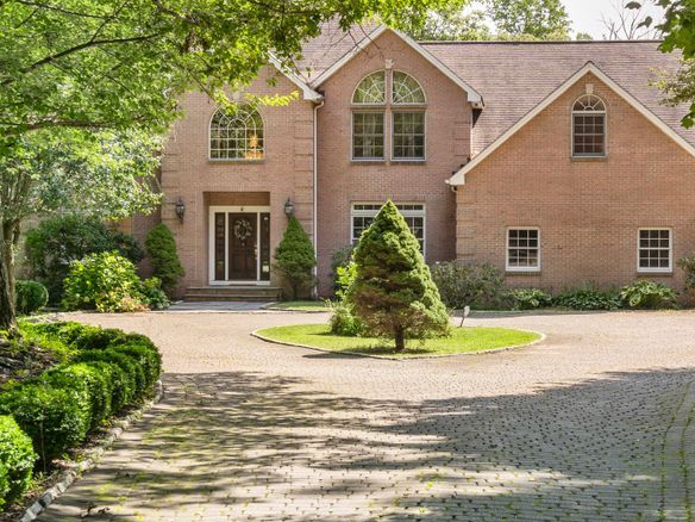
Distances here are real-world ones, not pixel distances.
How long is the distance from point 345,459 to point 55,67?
944cm

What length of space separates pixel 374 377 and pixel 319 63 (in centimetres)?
1987

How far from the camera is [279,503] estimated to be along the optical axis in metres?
7.77

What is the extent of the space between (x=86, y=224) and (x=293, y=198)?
6.11 metres

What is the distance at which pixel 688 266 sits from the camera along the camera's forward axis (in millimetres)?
28129

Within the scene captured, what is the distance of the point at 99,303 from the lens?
28.0 m

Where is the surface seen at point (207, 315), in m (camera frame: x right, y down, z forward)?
(-3.52, 1.36, 26.52)

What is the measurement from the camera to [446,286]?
94.8 ft

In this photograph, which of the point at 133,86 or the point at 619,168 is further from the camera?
the point at 619,168

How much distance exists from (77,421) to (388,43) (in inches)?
966

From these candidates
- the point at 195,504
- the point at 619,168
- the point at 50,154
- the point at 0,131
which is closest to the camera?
the point at 195,504

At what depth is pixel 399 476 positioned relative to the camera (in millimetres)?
8662

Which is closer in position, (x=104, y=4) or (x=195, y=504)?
(x=195, y=504)

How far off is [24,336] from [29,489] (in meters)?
4.83

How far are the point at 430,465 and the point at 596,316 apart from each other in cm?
1801

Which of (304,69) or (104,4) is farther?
(304,69)

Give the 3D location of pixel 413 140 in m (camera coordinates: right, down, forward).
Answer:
(2.05, -3.73, 32.02)

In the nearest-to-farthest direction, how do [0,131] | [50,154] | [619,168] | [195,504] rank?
[195,504], [0,131], [50,154], [619,168]

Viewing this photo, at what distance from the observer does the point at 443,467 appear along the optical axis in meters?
8.99

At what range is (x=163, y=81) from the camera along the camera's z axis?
661 inches

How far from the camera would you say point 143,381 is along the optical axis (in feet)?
40.0

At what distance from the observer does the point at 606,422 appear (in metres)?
11.5

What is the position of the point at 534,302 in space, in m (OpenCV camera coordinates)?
(5.21, 1.13, 28.83)
